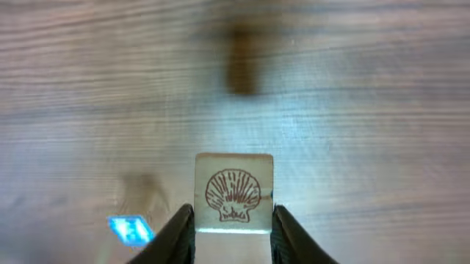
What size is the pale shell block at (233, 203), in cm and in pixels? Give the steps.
Real size ~ 2.9 cm
Opposite edges: (233, 153), (233, 232)
Size in the image = 232 - 153 = 79 px
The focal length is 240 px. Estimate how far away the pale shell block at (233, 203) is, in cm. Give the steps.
Depth = focal length * real size / size in the image = 240 * 2.9 / 79 = 8.8 cm
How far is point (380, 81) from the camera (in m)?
0.13
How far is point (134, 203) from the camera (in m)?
0.21
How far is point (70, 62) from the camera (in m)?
0.14
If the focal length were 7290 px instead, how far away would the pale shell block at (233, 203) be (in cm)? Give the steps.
Depth = focal length * real size / size in the image = 7290 * 2.9 / 79 = 267.6 cm
